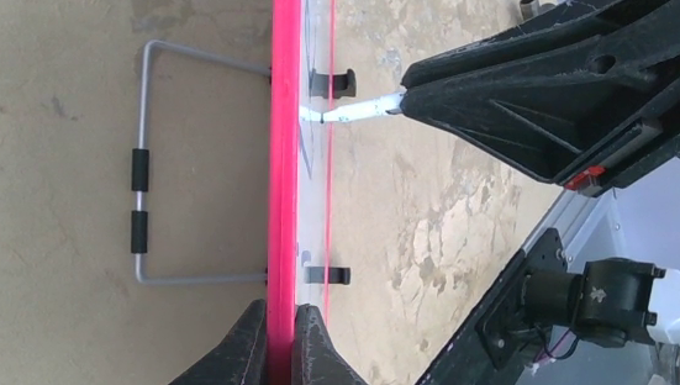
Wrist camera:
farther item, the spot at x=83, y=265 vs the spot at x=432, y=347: the spot at x=432, y=347
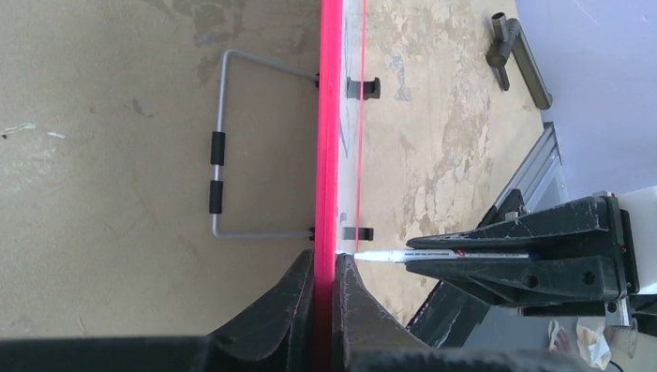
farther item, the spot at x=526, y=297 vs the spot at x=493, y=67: the spot at x=493, y=67
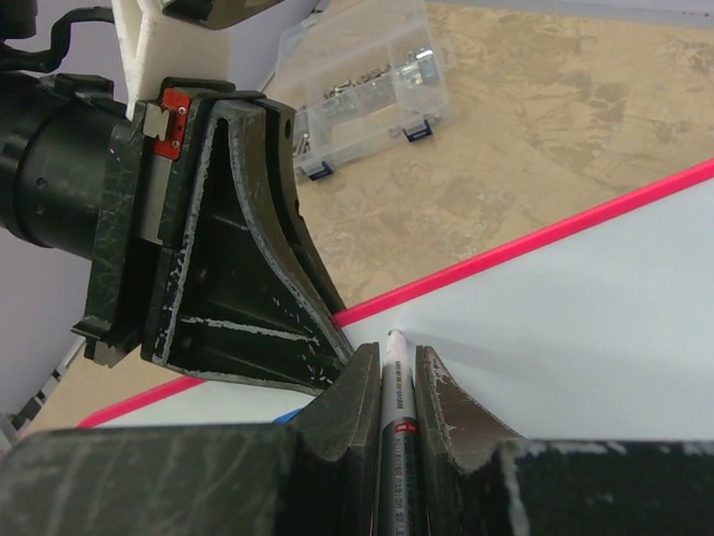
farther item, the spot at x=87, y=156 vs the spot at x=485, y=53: the spot at x=485, y=53
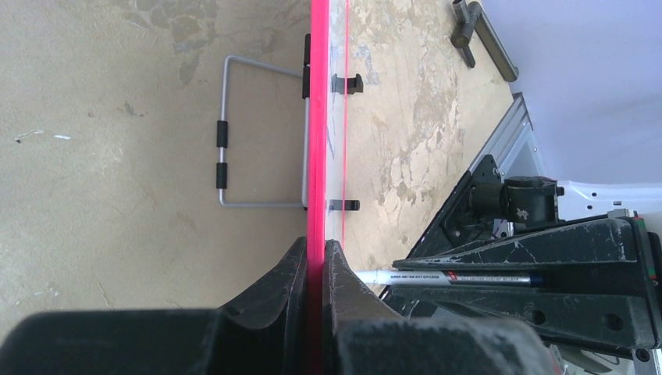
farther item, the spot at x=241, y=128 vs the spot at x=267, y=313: the spot at x=241, y=128
